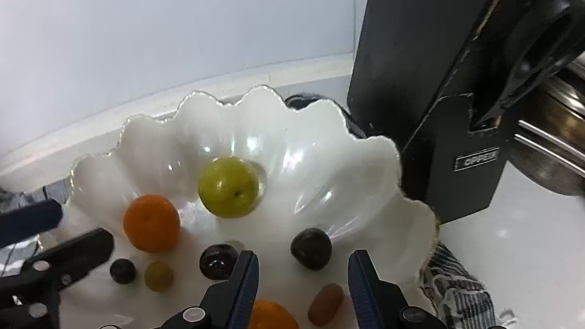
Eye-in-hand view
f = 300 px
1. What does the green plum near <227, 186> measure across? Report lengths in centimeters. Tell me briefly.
The true width of the green plum near <227, 186> is 4.8 centimeters.
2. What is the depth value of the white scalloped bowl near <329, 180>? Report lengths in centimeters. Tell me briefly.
Looking through the camera, the white scalloped bowl near <329, 180> is about 22.9 centimeters away.
